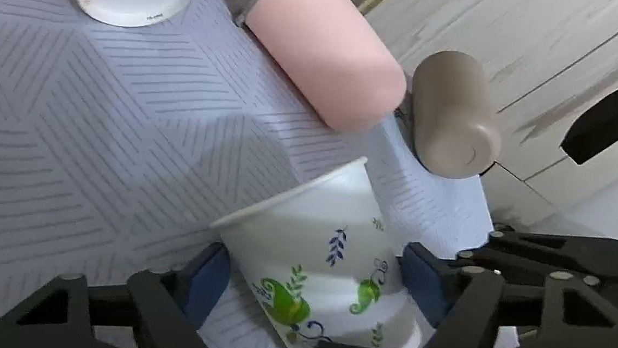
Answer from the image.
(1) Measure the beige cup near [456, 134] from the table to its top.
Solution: 0.069 metres.
